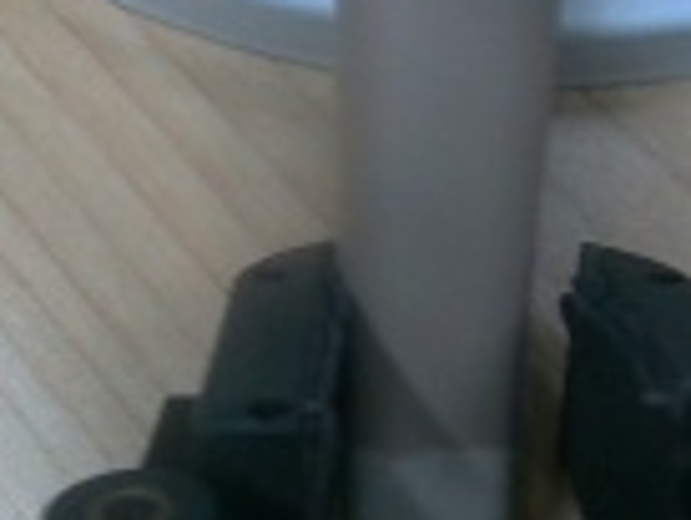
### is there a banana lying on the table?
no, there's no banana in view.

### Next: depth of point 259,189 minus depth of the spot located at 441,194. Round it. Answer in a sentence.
Point 259,189 is 4cm farther back.

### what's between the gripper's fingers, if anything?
a smooth grey, cylinder-like object is between the fingers, with a visible gap on the right side.

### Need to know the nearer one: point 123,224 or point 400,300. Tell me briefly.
point 400,300

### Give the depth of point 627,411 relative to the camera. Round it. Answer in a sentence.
It's about 8cm away.

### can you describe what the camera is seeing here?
it's a blurry close-up of a smooth grey, cylinder-like object between two dark gripper fingers. behind it is a light wood-grain surface, with part of a round-edged grey and pale blue object at the top.

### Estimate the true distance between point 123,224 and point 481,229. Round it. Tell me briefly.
Estimated: 5cm.

